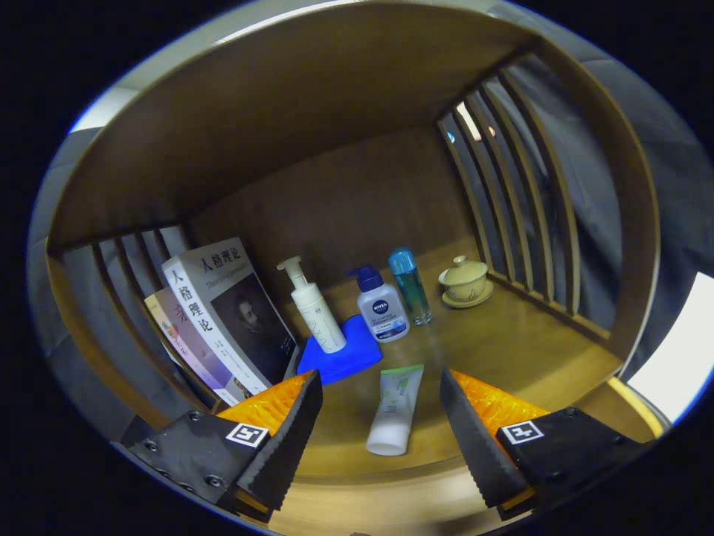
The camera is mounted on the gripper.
I want to know how far the counter near (498, 350) is from the camera.
a: 3 inches
b: 9 inches
c: 17 inches
d: 5 inches
b: 9 inches
Work out how far the spot at pixel (419, 381) is from the camera's viewpoint.
a: 10 inches
b: 6 inches
a: 10 inches
depth of the spot at pixel (350, 307)
a: 36 inches
b: 18 inches
c: 72 inches
b: 18 inches
Please report the distance between the lens and the spot at pixel (401, 342).
a: 2 inches
b: 7 inches
c: 3 inches
d: 14 inches
d: 14 inches
Could you check which is nearer to the camera, the spot at pixel (320, 108) or the spot at pixel (196, 393)?
a: the spot at pixel (320, 108)
b: the spot at pixel (196, 393)
a: the spot at pixel (320, 108)
